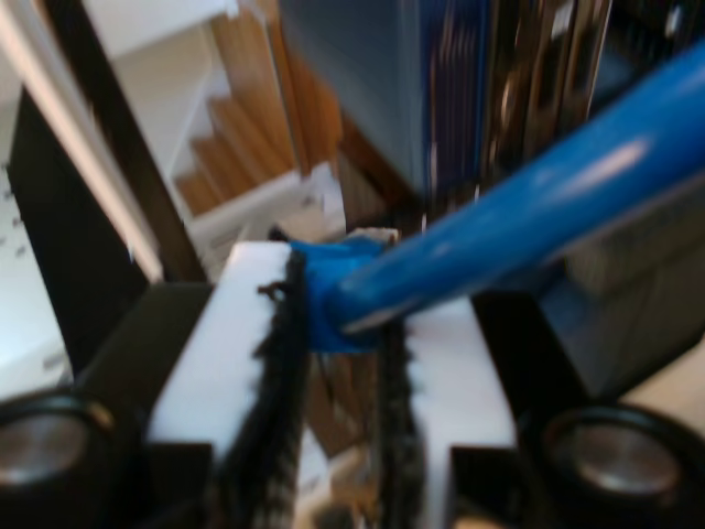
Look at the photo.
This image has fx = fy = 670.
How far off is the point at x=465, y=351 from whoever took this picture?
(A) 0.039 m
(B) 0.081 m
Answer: B
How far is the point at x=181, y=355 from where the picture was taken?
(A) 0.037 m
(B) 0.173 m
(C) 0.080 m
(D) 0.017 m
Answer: C
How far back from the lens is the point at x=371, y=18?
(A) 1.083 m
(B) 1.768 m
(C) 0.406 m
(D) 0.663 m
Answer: C
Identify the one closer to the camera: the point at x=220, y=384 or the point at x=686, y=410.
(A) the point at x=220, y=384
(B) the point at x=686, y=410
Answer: A
